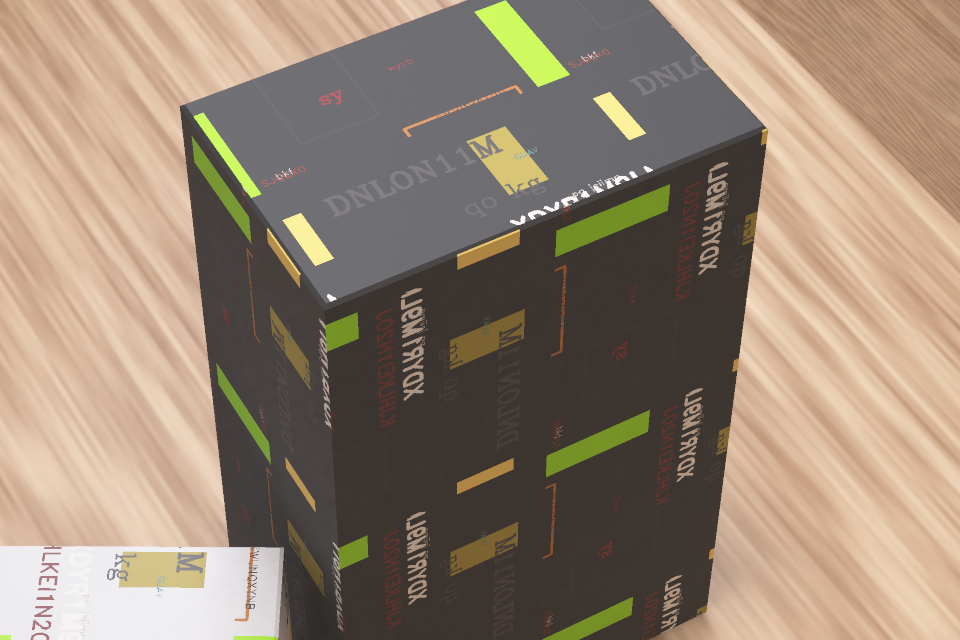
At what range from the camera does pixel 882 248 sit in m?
0.696

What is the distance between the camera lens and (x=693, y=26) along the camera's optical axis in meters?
0.757

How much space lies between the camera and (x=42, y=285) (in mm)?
685

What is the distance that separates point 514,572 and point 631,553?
3.4 cm

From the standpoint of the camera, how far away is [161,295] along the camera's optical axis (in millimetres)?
683

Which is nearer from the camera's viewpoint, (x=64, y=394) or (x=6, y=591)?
(x=6, y=591)

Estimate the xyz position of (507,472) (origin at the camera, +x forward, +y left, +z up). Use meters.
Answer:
(0.526, -0.006, -0.032)

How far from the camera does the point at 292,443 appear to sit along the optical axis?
0.515 meters

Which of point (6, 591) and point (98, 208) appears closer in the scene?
point (6, 591)

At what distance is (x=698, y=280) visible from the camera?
0.515 m

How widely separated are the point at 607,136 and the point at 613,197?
15 mm

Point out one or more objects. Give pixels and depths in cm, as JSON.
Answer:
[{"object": "box", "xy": [479, 320], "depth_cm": 48.5}]

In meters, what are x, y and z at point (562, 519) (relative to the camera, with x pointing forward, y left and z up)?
(0.550, -0.018, -0.044)

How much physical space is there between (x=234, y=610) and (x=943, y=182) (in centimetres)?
154.9

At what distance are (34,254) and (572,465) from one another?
0.216 metres

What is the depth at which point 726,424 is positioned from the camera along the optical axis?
55.9 centimetres

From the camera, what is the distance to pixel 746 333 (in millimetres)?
675
